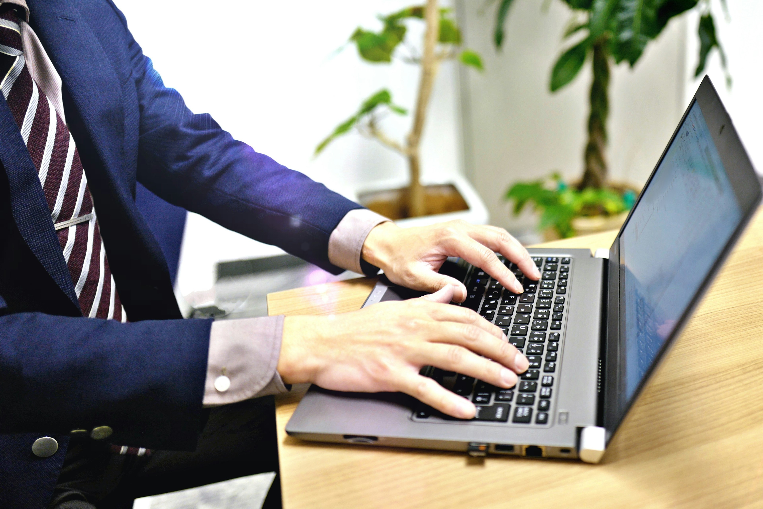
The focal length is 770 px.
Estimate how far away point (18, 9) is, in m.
0.83
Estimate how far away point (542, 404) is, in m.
0.65
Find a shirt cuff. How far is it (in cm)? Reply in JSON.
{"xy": [243, 360], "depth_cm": 72.7}
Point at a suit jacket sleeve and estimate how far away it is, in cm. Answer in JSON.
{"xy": [227, 175], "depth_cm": 101.2}
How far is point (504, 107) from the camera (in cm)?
202.3
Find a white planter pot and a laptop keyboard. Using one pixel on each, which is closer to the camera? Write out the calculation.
White planter pot: pixel (456, 181), depth ≈ 147.2 cm
Laptop keyboard: pixel (526, 335), depth ≈ 75.5 cm
Comparison: 75.5 < 147.2
Closer to the camera: laptop keyboard
